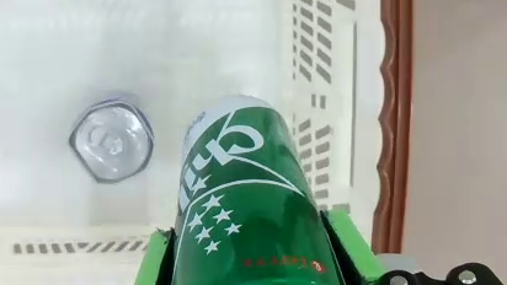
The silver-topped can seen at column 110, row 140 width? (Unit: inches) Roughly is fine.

About 3 inches, judging by the image.

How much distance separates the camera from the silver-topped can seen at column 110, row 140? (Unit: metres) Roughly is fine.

It's roughly 0.39 metres from the lens.

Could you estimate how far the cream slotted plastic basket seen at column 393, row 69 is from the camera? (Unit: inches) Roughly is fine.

Its depth is about 9 inches.

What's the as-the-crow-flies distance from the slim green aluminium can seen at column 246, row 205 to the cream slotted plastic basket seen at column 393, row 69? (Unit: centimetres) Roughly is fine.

It comes to 13 centimetres.

